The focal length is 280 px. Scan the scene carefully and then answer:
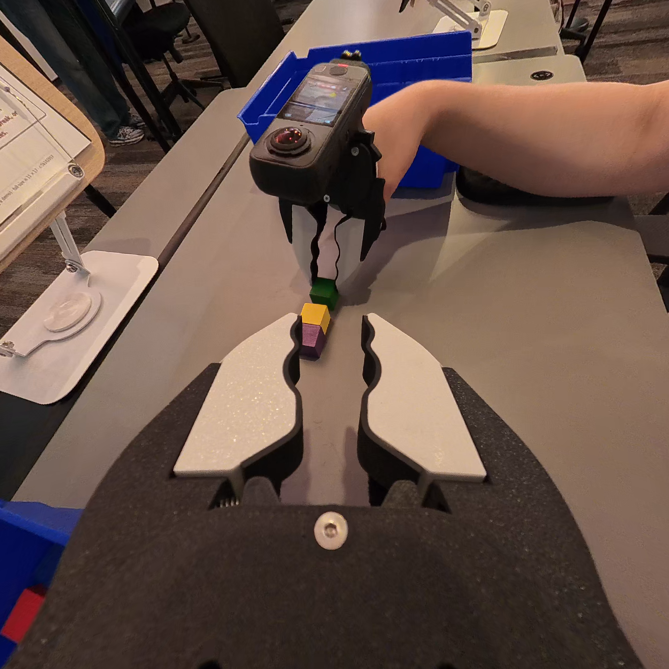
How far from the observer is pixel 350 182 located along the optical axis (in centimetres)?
22.5

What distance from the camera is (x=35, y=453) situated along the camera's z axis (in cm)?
29.2

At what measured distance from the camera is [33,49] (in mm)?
2662

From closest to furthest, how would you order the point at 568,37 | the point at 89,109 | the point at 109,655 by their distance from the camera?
the point at 109,655 < the point at 568,37 < the point at 89,109

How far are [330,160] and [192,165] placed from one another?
511 millimetres

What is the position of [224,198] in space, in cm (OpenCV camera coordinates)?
(-18.3, -22.7, 46.8)

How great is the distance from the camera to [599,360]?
0.817 feet

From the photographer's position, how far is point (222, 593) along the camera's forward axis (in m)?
0.04

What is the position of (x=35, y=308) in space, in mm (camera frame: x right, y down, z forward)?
(-421, -36, 395)

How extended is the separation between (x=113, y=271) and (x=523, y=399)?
53.9 centimetres

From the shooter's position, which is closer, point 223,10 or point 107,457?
point 107,457

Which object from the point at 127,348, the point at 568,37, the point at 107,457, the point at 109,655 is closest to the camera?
the point at 109,655

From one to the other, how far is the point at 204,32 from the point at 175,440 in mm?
1296

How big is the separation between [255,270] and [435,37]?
423mm

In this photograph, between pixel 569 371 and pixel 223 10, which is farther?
pixel 223 10

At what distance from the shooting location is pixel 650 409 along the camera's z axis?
0.22m

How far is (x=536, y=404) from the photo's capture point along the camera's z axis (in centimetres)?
24.0

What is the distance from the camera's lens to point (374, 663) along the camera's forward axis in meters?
0.04

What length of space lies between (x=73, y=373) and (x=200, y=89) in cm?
332.1

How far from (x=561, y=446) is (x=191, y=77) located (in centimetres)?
401.9

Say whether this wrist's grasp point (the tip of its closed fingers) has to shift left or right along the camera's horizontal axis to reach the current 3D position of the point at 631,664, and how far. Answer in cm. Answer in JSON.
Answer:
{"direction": "right", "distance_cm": 4.3}

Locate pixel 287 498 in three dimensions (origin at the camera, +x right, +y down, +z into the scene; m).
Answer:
(-0.039, 0.137, 0.235)

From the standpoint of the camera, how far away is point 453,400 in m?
0.08

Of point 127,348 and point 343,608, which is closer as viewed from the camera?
point 343,608

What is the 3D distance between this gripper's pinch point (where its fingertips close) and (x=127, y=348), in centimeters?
31.9

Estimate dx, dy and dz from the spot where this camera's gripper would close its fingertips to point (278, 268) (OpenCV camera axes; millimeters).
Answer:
(-72, -79, 224)

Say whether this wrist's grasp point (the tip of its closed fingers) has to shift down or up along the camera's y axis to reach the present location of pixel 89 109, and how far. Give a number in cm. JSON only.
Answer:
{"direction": "up", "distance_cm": 169.5}
